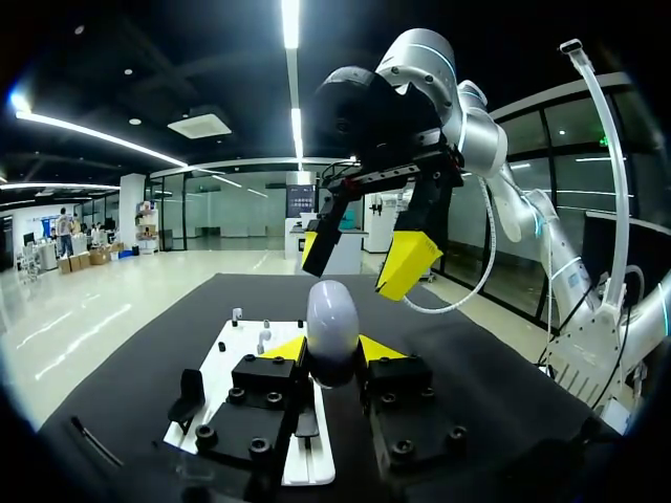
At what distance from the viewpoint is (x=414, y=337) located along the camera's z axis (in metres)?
0.348

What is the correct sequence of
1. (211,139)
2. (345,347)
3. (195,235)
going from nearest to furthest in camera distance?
(345,347) < (211,139) < (195,235)

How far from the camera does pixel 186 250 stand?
467.5 cm

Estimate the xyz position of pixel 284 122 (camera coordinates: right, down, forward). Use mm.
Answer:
(-968, -2393, 3367)

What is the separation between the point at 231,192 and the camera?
4.779 meters

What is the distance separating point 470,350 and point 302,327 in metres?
0.290

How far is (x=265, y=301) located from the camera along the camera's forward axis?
19.56 inches

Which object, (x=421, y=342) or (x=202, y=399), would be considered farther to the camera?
(x=421, y=342)

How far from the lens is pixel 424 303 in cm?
50.6

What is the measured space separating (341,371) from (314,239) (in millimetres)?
117

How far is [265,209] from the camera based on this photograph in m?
4.908

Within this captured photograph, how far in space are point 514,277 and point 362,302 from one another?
8.328ft

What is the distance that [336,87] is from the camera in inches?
4.68

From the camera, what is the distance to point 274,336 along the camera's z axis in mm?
333

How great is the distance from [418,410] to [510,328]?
219.4cm

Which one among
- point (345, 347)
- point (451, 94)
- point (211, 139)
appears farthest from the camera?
point (211, 139)

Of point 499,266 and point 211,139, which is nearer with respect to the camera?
point 499,266

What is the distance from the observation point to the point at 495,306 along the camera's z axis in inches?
79.22

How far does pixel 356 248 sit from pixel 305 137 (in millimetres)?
2943

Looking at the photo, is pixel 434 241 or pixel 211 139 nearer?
pixel 434 241

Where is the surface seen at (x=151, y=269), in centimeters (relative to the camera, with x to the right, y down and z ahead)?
(-333.5, 25.9, 288.7)

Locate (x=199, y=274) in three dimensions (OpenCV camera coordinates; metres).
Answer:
(-2.109, 0.285, 2.878)

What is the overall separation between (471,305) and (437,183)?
2.523m
